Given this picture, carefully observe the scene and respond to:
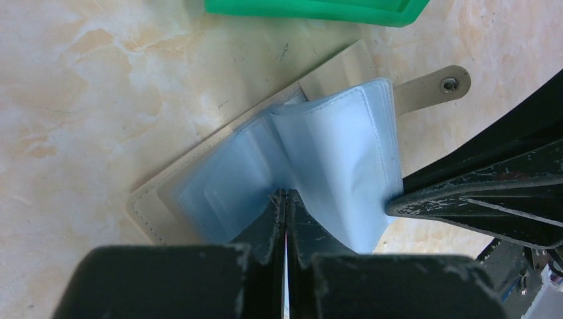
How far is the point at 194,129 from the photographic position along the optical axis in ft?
0.429

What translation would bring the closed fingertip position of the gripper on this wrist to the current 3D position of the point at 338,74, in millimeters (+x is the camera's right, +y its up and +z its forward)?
(32, 71, 23)

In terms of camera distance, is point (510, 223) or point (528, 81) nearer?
point (510, 223)

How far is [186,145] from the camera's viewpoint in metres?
0.129

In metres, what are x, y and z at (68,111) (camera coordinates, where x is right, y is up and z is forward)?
(-0.081, 0.018, 0.106)

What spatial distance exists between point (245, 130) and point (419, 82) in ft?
0.405

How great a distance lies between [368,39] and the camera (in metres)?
0.187

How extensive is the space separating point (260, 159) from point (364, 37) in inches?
4.29

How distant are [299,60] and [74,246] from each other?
0.135 meters

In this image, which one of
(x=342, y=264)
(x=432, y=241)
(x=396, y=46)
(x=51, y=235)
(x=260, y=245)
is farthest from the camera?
(x=432, y=241)

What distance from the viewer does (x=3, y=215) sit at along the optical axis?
9.8cm

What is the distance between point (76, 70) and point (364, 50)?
0.509ft

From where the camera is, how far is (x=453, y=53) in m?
0.241

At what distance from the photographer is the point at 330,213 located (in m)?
0.143

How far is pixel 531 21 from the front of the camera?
0.324 meters

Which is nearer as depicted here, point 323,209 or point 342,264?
point 342,264

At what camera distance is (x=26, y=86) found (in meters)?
0.099

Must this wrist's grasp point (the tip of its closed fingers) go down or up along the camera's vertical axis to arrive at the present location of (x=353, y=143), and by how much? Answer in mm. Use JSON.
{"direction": "up", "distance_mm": 26}

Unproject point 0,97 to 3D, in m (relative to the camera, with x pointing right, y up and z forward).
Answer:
(-0.097, 0.021, 0.096)

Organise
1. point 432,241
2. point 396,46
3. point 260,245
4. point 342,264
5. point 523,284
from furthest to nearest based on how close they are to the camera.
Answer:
point 523,284 → point 432,241 → point 396,46 → point 260,245 → point 342,264

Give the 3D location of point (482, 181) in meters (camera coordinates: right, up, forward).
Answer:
(0.085, -0.009, 0.123)

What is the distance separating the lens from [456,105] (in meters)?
0.248

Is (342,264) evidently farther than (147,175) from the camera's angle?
No

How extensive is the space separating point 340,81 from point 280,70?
42mm

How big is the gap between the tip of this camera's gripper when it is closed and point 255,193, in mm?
16

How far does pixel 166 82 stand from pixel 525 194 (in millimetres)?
168

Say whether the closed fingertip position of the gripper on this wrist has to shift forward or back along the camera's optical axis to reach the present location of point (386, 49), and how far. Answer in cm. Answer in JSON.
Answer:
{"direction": "forward", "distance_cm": 4.7}
